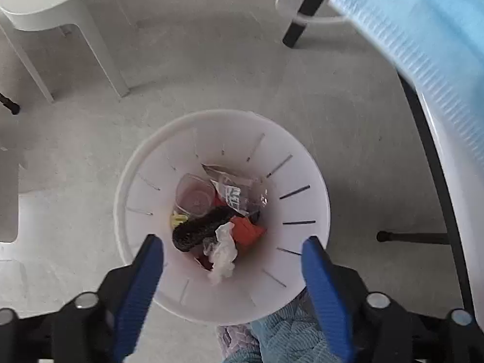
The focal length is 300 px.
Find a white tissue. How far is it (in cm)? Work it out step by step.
Position in the image: (222, 255)
Opposite edges: (207, 254), (237, 251)
Size in pixels = √((237 - 207)² + (254 - 251)²) = 30 px
Real size ≈ 4.8 cm
Depth = focal length × real size / size in pixels = 300 × 4.8 / 30 = 48.0 cm
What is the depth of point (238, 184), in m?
0.460
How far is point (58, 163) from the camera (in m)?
0.835
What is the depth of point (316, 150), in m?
0.916
